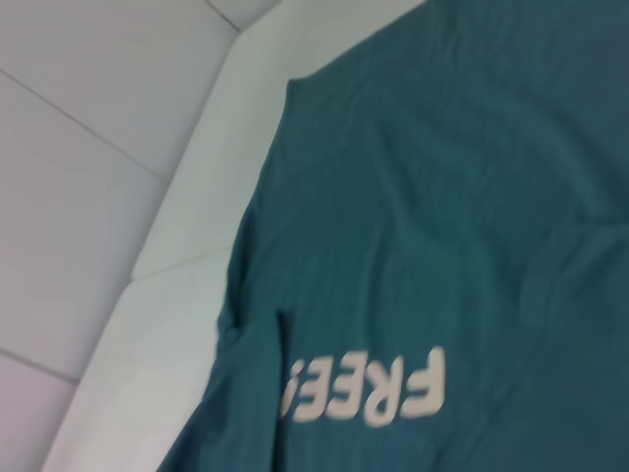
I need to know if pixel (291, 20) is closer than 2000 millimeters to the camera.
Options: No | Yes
Yes
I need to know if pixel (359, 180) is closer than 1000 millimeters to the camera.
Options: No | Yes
Yes
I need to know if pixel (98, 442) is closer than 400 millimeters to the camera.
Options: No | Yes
No
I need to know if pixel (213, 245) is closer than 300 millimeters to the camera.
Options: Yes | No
No
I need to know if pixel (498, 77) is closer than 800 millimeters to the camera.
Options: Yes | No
Yes
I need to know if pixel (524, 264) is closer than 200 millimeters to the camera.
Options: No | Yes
No
